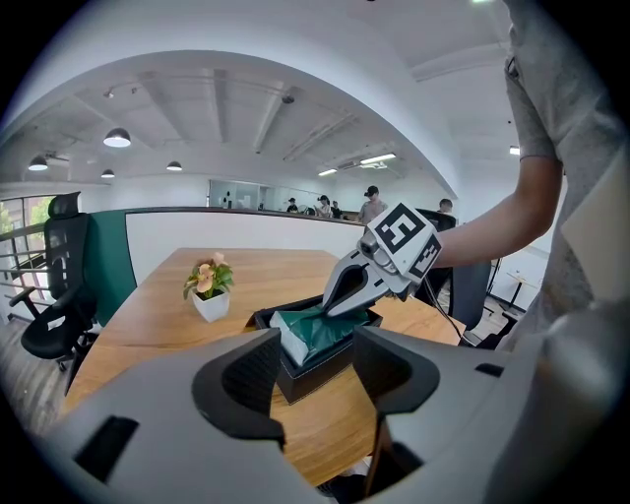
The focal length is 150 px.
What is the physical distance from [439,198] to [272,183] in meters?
5.640

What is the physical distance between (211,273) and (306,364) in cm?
25.4

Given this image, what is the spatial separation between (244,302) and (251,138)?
5.937 meters

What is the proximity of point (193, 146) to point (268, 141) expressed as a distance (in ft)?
8.867

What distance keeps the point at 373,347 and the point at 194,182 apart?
6.365 meters

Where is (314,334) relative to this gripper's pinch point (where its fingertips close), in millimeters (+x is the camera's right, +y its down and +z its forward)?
(-7, 57, 74)

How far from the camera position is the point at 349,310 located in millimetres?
200

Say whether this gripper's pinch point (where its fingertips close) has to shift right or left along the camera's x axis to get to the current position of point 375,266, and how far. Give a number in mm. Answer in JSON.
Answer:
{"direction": "right", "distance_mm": 81}

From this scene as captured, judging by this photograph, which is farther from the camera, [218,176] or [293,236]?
[218,176]

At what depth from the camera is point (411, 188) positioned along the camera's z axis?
154.41 inches

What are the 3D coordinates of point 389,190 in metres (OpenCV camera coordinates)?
(2.532, -2.061, 4.469)

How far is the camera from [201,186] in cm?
428.0

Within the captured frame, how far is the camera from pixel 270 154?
4948 mm

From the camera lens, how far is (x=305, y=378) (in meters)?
0.151

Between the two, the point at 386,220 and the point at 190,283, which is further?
the point at 190,283

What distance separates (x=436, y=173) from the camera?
2.049 meters

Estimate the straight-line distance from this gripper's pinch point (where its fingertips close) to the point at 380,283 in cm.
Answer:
12.0

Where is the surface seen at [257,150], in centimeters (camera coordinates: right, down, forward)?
(-209.1, -377.9, 469.2)

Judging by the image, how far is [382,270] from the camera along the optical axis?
0.196 metres

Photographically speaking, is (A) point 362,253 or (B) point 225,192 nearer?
(A) point 362,253

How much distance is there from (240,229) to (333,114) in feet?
12.323

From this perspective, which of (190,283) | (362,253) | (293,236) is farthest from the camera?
(293,236)

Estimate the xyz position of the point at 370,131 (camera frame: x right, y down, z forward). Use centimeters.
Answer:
(142.9, -303.7, 300.3)

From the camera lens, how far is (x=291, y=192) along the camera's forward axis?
221.00 inches

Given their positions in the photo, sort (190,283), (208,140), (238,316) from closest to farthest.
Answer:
(190,283) < (238,316) < (208,140)

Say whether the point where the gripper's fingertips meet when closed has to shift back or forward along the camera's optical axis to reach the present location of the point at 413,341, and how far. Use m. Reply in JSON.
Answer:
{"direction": "back", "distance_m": 0.054}

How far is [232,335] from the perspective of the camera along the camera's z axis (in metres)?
0.272
